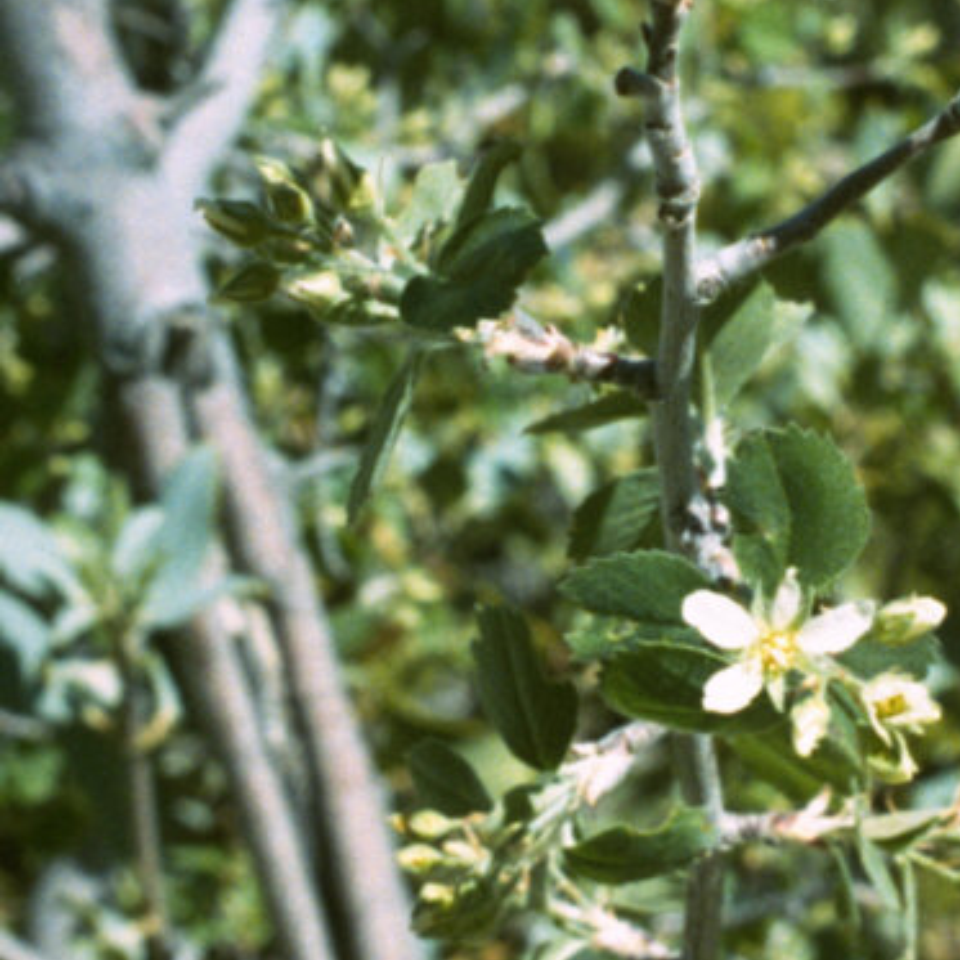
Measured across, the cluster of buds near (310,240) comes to 1.5 centimetres.
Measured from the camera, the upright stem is 28.2 centimetres away.
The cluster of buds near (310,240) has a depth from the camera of 28.4 centimetres.
